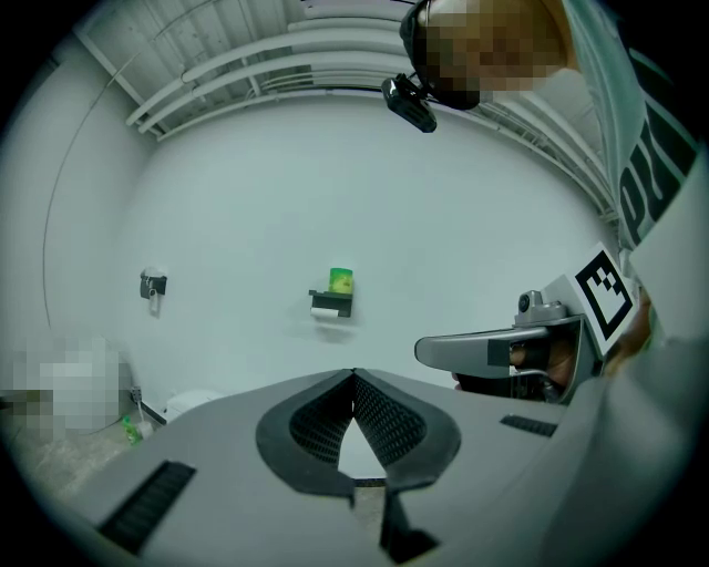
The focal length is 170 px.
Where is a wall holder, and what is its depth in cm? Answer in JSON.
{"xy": [328, 303], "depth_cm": 70.9}
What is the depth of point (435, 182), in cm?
77.2
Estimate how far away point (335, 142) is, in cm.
79.8
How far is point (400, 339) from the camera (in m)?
0.696
